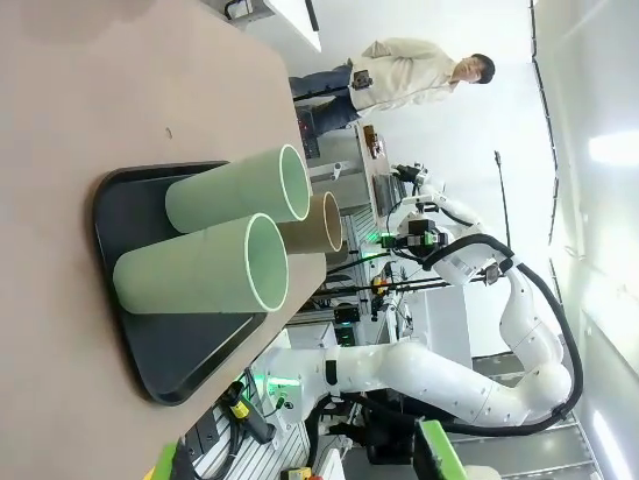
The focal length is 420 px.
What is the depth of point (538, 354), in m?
0.855
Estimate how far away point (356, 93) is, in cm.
223.1
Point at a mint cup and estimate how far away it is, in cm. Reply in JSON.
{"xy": [267, 183], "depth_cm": 42.6}
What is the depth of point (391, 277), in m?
2.527
